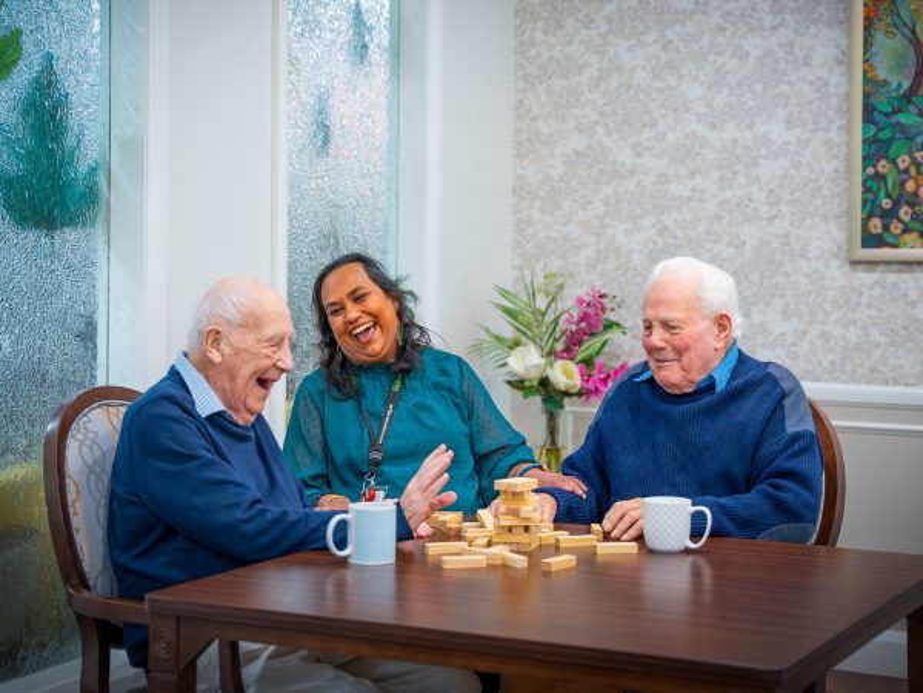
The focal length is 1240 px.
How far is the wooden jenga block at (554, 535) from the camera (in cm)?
217.2
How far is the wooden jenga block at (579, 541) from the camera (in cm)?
210.7
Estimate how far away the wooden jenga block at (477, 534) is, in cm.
213.9
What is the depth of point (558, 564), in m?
1.885
